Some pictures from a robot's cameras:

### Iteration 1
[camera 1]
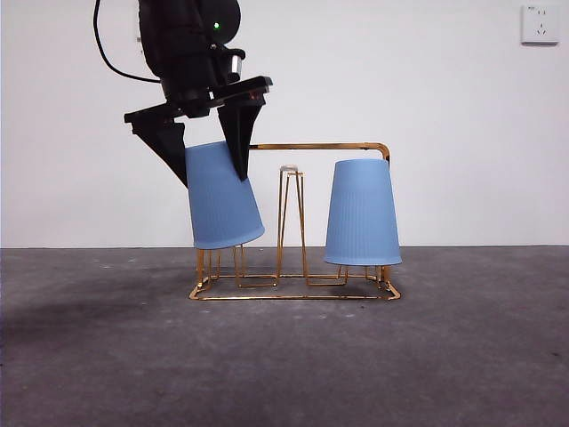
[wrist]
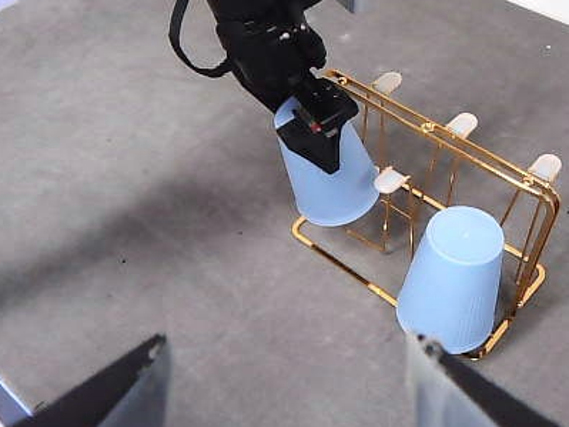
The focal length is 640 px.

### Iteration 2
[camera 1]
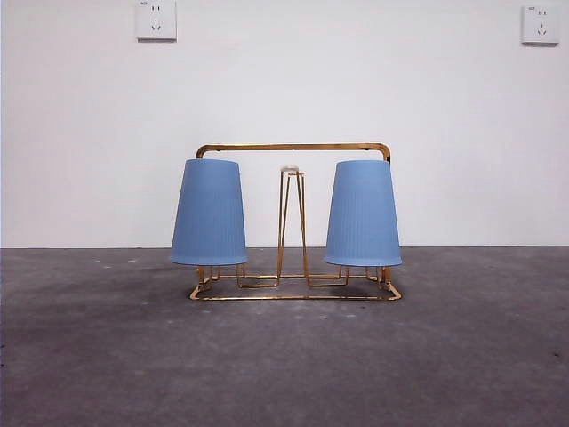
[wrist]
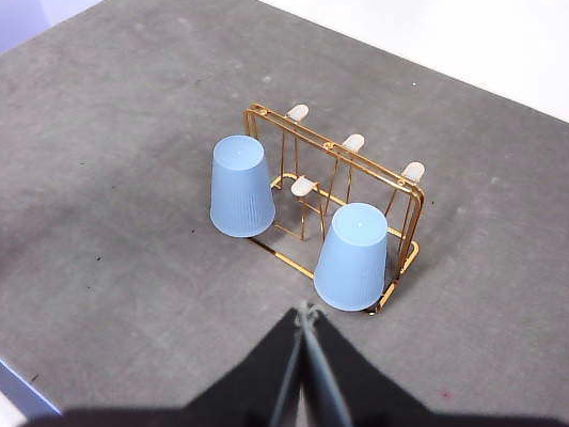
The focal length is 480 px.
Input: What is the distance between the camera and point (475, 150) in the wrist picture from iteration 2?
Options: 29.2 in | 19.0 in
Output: 29.2 in
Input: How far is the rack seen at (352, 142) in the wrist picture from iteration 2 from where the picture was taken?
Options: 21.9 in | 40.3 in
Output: 21.9 in
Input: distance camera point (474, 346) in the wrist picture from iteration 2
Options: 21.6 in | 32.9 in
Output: 21.6 in
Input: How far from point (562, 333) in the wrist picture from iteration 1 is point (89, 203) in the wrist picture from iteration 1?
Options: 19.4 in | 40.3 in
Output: 19.4 in
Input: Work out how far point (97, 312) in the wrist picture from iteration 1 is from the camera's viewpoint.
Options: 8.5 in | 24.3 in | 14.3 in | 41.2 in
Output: 24.3 in
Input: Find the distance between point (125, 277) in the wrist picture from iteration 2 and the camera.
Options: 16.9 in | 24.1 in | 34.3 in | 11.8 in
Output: 24.1 in
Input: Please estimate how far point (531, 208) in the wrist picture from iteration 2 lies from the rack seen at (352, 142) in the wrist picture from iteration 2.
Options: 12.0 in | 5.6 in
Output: 12.0 in
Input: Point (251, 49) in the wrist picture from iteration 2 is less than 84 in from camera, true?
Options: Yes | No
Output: Yes
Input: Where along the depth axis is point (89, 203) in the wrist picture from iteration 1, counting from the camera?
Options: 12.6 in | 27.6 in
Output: 27.6 in
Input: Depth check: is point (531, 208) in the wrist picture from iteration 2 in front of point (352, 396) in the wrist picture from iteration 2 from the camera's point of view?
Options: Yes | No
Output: No
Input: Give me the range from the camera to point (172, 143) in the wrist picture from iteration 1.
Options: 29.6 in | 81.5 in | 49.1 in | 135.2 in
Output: 29.6 in
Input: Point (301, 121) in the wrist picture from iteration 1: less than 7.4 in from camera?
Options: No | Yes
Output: No
